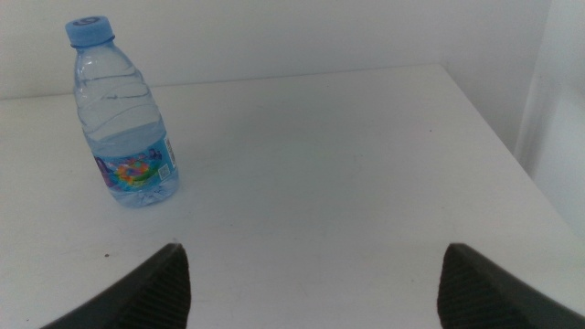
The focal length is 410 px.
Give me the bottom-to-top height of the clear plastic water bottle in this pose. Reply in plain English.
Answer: It stands 161 millimeters high.
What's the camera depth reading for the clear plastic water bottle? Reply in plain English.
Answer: Somewhere near 339 millimeters.
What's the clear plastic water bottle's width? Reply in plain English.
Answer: The clear plastic water bottle: about 58 millimeters.
